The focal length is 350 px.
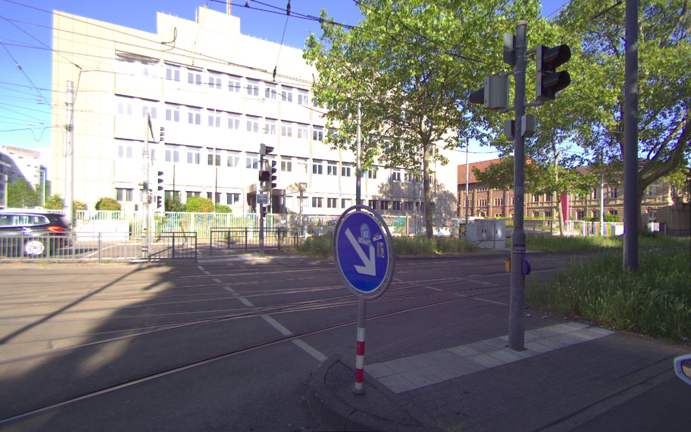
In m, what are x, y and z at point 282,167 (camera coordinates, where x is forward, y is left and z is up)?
(48.55, 8.95, 6.74)

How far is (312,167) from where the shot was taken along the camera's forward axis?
6006 centimetres

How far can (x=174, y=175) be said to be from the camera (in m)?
41.6

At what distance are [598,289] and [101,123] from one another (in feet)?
151

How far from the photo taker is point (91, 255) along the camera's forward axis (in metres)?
12.3

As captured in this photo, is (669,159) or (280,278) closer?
(280,278)

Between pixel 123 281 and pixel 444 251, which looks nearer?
pixel 123 281

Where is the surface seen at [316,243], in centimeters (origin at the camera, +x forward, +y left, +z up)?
(1441, 129, -97)

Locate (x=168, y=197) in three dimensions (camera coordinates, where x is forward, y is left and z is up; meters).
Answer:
(37.60, 19.02, 2.14)

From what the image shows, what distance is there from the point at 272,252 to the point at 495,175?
2048cm

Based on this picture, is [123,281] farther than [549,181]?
No

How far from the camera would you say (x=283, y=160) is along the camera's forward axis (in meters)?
53.2

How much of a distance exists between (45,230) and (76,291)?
16.8ft

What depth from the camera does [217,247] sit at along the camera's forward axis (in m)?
16.6

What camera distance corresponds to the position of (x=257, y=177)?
38665 millimetres

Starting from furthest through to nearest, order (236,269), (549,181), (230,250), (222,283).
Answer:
(549,181), (230,250), (236,269), (222,283)

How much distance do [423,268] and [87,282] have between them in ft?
30.4

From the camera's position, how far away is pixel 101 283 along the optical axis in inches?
326

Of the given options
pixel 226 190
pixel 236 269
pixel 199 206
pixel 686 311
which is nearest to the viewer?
pixel 686 311

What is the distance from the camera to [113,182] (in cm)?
3891

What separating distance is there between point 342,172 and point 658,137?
3552 centimetres

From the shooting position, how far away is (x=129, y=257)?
11368mm

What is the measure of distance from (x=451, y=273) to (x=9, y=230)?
43.9 ft
